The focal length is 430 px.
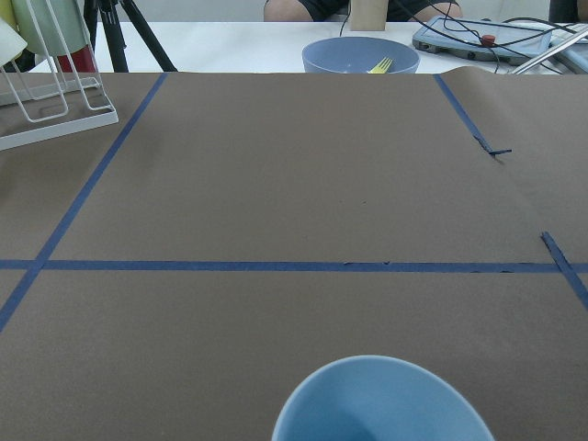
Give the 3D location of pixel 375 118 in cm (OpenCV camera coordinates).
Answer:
(9.8, -12.7, 51.9)

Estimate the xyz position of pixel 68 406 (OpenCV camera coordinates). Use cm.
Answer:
(-12.7, 10.4, 24.0)

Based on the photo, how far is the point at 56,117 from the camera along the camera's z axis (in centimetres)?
49.7

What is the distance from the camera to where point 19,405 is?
0.24 m

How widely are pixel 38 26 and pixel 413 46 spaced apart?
83.8 centimetres

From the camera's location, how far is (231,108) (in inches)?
21.20

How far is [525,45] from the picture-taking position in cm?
95.3

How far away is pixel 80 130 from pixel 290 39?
2.402ft

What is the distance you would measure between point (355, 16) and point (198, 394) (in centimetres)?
111.2

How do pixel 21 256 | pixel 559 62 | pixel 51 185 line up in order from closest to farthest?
pixel 21 256, pixel 51 185, pixel 559 62

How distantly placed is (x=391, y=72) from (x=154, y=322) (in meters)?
0.64

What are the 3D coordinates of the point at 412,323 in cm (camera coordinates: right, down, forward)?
(7.8, 6.7, 28.4)

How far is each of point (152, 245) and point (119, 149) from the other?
6.66 inches

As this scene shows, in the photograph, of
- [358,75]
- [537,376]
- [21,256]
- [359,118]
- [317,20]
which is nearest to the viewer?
[537,376]

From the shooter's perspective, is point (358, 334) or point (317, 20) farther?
point (317, 20)

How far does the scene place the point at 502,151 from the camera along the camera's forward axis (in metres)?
0.45

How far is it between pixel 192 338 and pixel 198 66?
79.2 centimetres

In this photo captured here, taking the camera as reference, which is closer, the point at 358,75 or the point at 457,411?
the point at 457,411

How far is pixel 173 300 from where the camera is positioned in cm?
30.0

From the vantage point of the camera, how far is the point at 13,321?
286mm

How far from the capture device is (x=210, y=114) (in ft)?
1.73

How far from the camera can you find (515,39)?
981mm

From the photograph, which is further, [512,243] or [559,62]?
[559,62]
